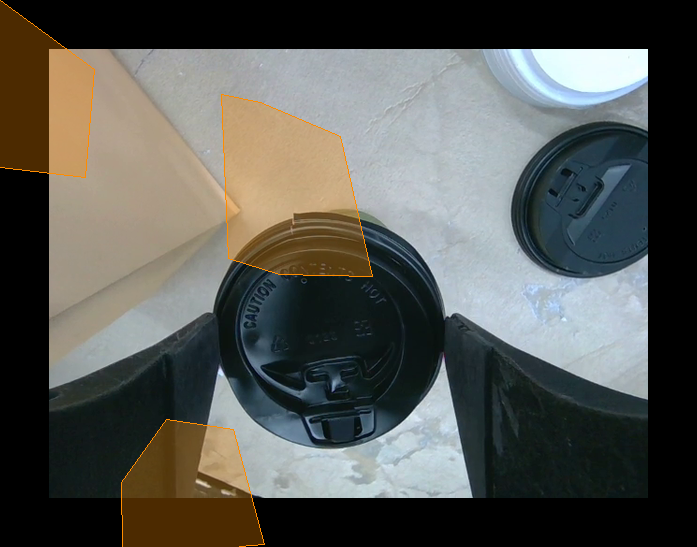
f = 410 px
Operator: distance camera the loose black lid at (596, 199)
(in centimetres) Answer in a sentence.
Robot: The loose black lid at (596, 199) appears at a camera distance of 22.8 centimetres.
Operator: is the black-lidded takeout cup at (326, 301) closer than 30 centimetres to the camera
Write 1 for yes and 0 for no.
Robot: 1
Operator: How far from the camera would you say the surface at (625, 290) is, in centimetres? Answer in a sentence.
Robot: In this image, the depth of the surface at (625, 290) is roughly 26.1 centimetres.
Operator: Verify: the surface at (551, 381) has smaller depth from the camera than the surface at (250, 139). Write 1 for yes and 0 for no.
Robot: 1
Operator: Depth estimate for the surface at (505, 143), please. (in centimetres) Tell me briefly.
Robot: The surface at (505, 143) is at a depth of 23.5 centimetres.
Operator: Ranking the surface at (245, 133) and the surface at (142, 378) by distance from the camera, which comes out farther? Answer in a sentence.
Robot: Between the surface at (245, 133) and the surface at (142, 378), the one lying at greater depth is the surface at (245, 133).
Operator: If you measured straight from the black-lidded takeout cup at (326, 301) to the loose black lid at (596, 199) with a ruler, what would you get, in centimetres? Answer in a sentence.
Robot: The estimated distance from the loose black lid at (596, 199) to the black-lidded takeout cup at (326, 301) is 18.1 centimetres.
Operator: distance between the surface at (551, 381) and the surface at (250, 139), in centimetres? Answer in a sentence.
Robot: The vector from the surface at (551, 381) to the surface at (250, 139) has a length of 21.0 centimetres.
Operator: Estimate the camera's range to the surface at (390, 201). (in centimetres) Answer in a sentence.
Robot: The z-distance from the camera to the surface at (390, 201) is 24.8 centimetres.
